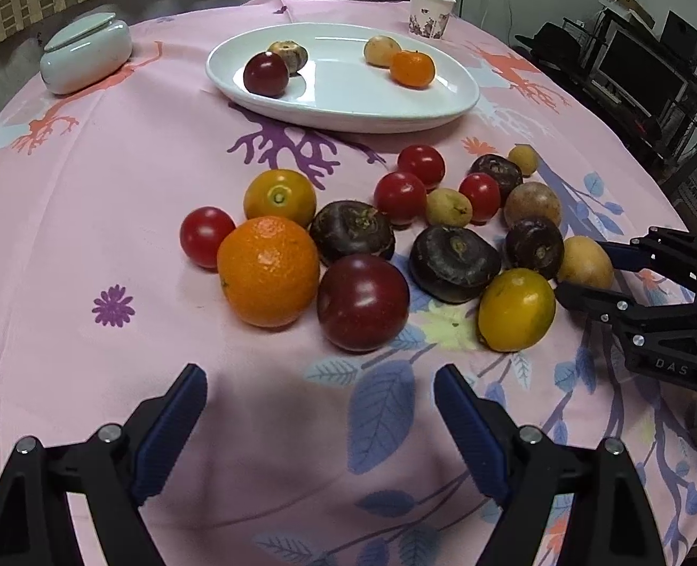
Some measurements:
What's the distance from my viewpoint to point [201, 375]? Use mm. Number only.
105
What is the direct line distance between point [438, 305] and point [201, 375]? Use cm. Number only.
11.5
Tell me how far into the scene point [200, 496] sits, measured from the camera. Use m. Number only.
0.100
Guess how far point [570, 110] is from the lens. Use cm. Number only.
32.8
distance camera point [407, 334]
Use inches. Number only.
6.1
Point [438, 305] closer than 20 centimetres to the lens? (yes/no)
Yes.
